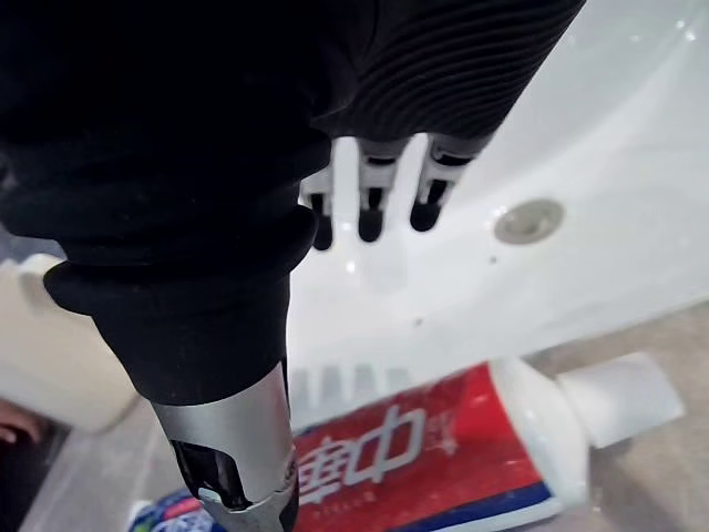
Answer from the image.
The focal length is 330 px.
Estimate the real-world distance between the spot at pixel (482,145) and the drain at pixel (528,220).
[a] 9.4 centimeters [b] 19.5 centimeters [c] 13.5 centimeters [d] 28.1 centimeters
[d]

Quick one: depth of the spot at pixel (482,145)?
[a] 9.6 centimeters [b] 6.2 centimeters [c] 4.0 centimeters
[a]

Measure the spot at pixel (216,466) to the spot at pixel (638,398), straight line.
[a] 68.5 centimeters [b] 31.5 centimeters [c] 14.5 centimeters
[c]

What distance separates the drain at pixel (528,220) from the camera?
[a] 53.3 centimeters [b] 33.6 centimeters [c] 84.6 centimeters
[b]

Could you estimate how far the spot at pixel (496,505) is from the camera?
[a] 20.1 centimeters [b] 39.1 centimeters [c] 5.3 centimeters [d] 10.3 centimeters
[d]

Which is the more faraway one, the spot at pixel (638,398) or the spot at pixel (216,466)?
[a] the spot at pixel (216,466) [b] the spot at pixel (638,398)
[b]

